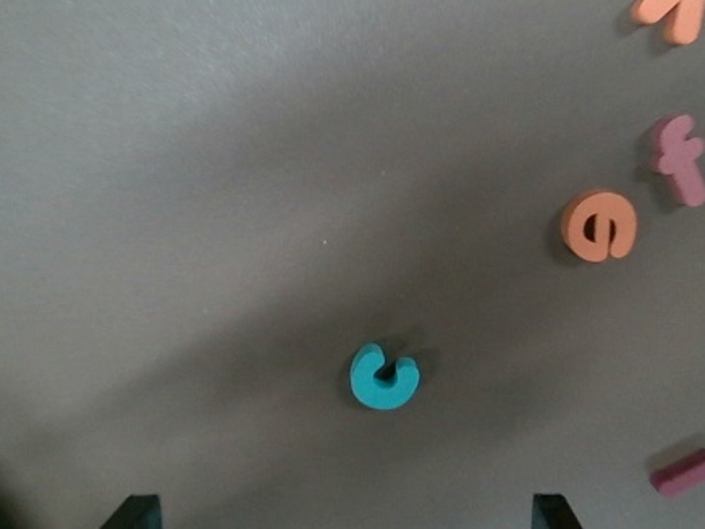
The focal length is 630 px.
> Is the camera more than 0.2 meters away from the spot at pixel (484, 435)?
yes
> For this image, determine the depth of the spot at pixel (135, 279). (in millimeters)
220
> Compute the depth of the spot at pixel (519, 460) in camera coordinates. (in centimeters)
25.1
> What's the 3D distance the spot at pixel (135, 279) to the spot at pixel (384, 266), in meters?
0.086
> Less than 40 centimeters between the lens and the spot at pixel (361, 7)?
yes
